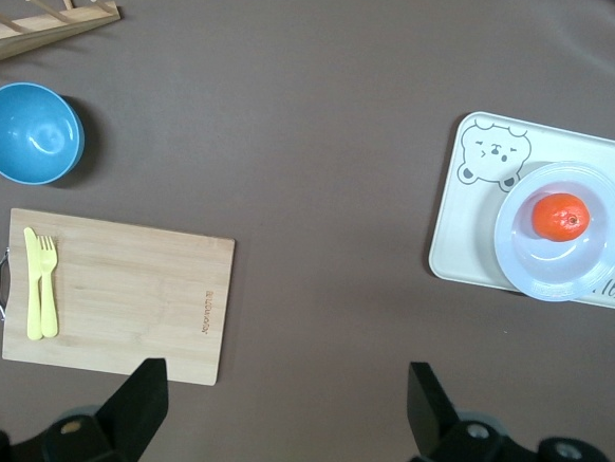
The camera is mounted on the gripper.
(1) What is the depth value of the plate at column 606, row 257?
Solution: About 26.2 in.
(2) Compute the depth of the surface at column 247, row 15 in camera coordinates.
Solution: About 23.4 in.
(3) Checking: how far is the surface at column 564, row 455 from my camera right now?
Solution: About 3.7 in.
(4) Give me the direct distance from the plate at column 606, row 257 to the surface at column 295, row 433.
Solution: About 23.5 in.
